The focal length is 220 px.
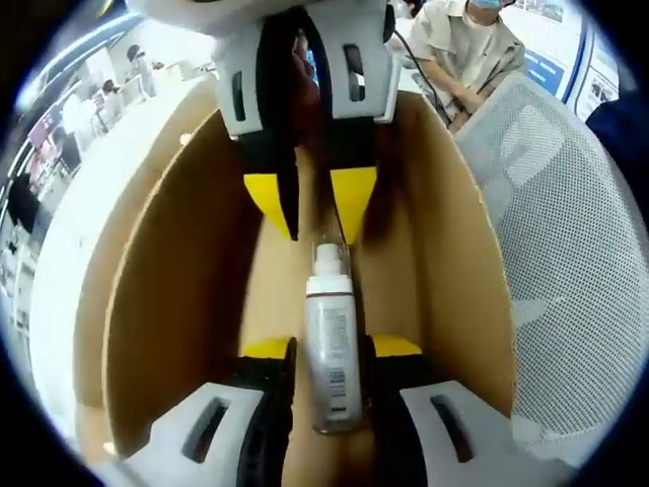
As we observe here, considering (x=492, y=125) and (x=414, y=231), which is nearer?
(x=414, y=231)

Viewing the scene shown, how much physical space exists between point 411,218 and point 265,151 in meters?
0.121

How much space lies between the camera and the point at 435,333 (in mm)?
109

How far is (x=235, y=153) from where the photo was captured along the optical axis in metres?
0.149

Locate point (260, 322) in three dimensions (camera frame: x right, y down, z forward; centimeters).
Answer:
(-4.9, 5.5, 13.3)

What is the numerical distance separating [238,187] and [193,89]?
11.0 cm

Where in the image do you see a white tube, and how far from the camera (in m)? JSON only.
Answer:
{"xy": [333, 355], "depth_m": 0.092}

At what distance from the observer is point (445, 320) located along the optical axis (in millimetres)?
100

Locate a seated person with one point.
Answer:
(461, 41)

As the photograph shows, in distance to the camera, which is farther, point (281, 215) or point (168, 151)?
point (168, 151)

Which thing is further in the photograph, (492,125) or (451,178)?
(492,125)

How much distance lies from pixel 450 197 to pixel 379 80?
7.0 centimetres

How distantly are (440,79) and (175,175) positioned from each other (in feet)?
3.009

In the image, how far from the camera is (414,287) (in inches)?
5.46

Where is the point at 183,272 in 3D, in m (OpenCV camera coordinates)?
(-0.084, 0.017, 0.099)

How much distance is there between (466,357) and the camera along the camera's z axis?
0.236ft

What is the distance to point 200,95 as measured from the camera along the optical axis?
0.427ft

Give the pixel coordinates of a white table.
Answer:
(61,233)

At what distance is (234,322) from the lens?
0.132m

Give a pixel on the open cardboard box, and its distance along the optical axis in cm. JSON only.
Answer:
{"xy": [173, 294], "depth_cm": 8.9}

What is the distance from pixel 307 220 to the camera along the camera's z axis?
17.1 centimetres
